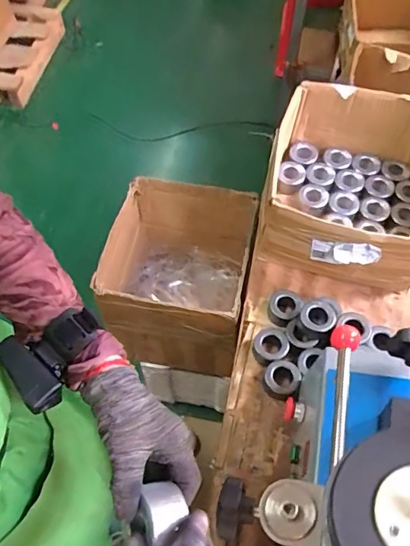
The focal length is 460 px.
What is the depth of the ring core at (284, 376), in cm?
80.9
